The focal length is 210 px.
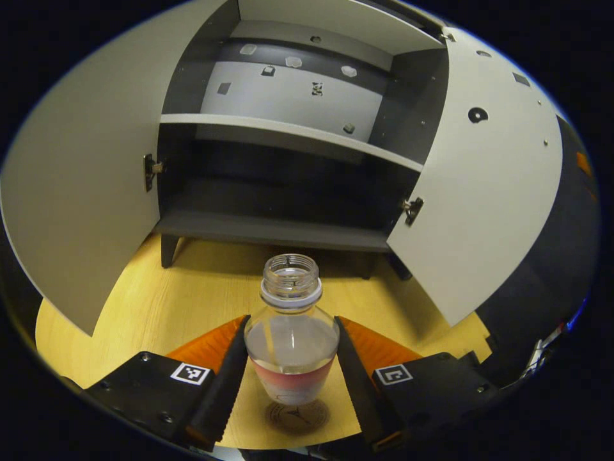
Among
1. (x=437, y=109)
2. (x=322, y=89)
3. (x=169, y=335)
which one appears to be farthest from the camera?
(x=322, y=89)

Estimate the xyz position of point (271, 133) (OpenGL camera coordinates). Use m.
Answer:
(-0.088, 0.284, -0.468)

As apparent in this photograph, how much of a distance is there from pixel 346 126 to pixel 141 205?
0.550 metres

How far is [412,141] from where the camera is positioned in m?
0.363

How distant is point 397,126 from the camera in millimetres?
414

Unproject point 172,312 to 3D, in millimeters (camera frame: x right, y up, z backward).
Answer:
(-211, -147, -249)

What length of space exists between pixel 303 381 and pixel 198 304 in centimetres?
25.7

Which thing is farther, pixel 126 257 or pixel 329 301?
pixel 329 301

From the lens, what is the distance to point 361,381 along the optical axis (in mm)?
67

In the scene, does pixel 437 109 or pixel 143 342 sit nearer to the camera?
pixel 143 342

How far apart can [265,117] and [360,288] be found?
537 mm

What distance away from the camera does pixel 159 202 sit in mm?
263

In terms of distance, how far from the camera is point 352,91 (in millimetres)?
448

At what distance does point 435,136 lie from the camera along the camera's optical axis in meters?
0.287

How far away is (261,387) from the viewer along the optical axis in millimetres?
190

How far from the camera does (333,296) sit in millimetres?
380

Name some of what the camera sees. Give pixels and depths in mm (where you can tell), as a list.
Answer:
- round brown coaster (297, 416)
- red label band (294, 380)
- pale yellow wooden tabletop (173, 307): 256 mm
- grey-and-white cabinet (275, 192): 461 mm

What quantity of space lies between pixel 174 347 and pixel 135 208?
0.224 meters
